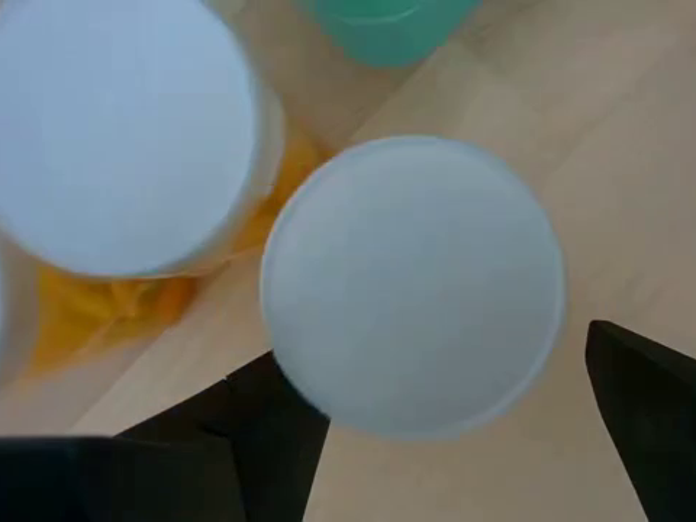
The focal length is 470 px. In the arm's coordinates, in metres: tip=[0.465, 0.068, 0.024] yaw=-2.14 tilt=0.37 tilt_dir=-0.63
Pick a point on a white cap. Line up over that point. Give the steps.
White cap: at (411, 284)
Going straight down, the gripper lands at: (461, 347)
Error right in the picture ≈ -0.012 m
Error up in the picture ≈ 0.016 m
Picture right, in the arm's axes = (cos(yaw), sin(yaw)) = (cos(-2.14), sin(-2.14)) = (-0.539, -0.842)
Picture up, in the arm's axes = (-sin(yaw), cos(yaw)) = (0.842, -0.539)
Move = error right × picture right + error up × picture up = -0.012 × (-0.539, -0.842) + 0.016 × (0.842, -0.539) = (0.020, 0.001) m
Goal = tip + move = (0.465, 0.068) + (0.020, 0.001) = (0.485, 0.069) m
Length of the move = √(0.020² + 0.001²) = 0.02002 m
Lined up before moving (within 0.02 m)? 0.02002 ≥ 0.02, so no
